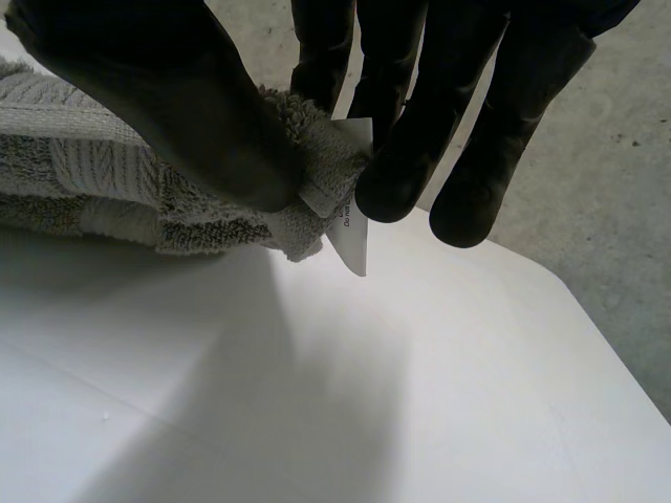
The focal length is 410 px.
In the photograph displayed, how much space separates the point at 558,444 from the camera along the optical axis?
0.25 meters

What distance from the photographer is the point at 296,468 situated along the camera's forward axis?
0.16m

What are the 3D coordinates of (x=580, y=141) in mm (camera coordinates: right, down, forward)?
(352, -150, 581)

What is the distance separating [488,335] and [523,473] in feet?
0.45

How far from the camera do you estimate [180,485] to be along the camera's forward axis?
0.461 feet

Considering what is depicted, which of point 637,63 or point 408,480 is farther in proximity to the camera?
point 637,63

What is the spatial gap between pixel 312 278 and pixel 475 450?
0.502ft

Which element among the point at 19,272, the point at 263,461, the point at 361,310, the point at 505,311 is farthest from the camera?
the point at 505,311

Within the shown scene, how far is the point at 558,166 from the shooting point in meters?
0.60

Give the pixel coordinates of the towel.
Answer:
(99, 183)

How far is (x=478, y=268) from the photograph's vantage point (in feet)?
1.61

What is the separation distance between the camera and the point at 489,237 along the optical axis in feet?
2.14

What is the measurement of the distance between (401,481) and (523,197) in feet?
1.79

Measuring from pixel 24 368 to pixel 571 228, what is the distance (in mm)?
675

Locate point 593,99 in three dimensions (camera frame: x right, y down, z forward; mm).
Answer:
(358, -204, 559)

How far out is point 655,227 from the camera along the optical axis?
1.960ft

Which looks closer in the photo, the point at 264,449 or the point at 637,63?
the point at 264,449

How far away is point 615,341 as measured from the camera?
66.5cm
